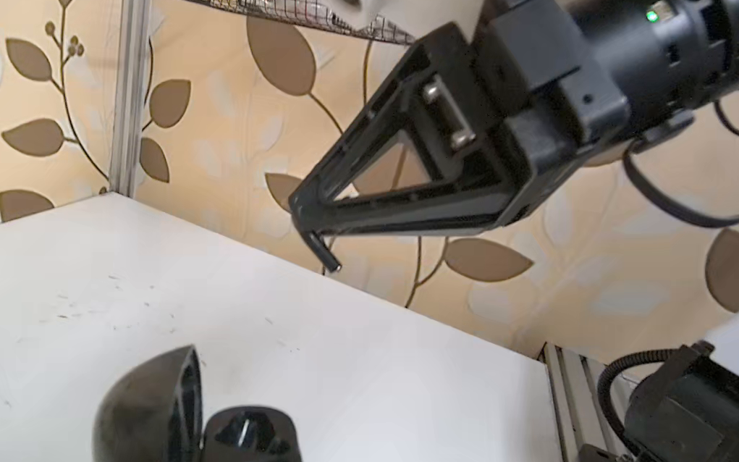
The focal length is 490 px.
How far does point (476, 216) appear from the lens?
0.710 feet

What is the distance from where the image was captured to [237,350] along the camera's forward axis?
19.11 inches

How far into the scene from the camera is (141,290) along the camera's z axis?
525 mm

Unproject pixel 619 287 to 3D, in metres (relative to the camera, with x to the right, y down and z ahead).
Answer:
(0.300, 0.069, 0.706)

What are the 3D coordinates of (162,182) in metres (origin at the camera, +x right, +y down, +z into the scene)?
(-0.378, -0.082, 0.822)

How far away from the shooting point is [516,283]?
73.1 centimetres

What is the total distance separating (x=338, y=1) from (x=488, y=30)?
96 millimetres

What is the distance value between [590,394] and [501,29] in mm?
569

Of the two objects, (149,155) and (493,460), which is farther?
(149,155)

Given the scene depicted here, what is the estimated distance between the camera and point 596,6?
0.201 metres

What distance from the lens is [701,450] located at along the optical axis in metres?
0.359

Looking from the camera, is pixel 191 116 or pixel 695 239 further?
pixel 191 116

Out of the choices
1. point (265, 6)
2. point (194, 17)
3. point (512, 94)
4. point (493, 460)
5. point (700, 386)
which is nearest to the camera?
point (512, 94)

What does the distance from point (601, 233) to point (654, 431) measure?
0.352 metres

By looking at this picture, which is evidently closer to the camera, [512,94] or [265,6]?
[512,94]

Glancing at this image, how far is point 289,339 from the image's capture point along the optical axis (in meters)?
0.536

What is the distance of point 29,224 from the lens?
582 millimetres

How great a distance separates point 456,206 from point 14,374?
1.265ft

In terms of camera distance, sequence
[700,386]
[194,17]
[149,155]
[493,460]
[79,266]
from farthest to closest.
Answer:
[149,155] → [194,17] → [79,266] → [493,460] → [700,386]

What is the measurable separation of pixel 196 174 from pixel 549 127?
0.730 m

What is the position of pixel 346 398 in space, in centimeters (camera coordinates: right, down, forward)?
(-2.7, 15.4, 47.6)

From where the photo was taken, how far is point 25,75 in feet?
1.891

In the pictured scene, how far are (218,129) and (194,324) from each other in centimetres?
38.0
